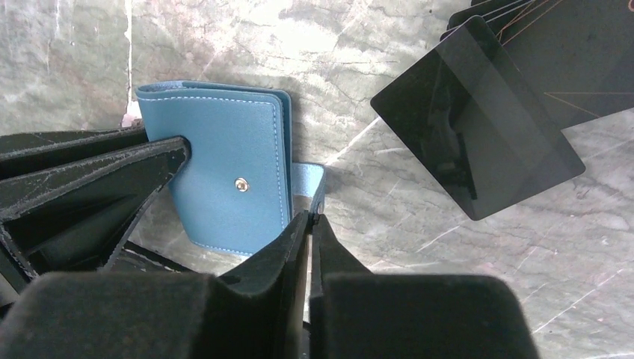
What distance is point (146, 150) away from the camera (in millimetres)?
159

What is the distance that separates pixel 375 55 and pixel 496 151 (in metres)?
0.070

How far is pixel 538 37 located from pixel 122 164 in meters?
0.184

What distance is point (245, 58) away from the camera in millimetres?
155

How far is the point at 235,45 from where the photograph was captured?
0.502 ft

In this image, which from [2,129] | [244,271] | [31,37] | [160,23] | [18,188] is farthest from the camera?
[2,129]

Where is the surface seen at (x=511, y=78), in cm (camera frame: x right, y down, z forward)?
(7.6, -4.0, 13.0)

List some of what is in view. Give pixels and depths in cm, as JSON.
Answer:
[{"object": "holder", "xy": [224, 164], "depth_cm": 17.3}]

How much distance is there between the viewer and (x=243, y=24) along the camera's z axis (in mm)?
146

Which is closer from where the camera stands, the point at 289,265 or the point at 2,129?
the point at 289,265

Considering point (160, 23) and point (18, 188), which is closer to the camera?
point (18, 188)

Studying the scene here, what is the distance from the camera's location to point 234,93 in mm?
151

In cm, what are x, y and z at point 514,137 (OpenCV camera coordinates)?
(8.5, -1.8, 14.3)

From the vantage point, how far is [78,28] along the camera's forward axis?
0.167 m

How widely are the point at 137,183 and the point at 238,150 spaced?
2.10 inches

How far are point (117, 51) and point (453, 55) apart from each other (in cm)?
16.6

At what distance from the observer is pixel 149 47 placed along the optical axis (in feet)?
0.537

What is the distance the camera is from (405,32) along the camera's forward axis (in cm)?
13.3
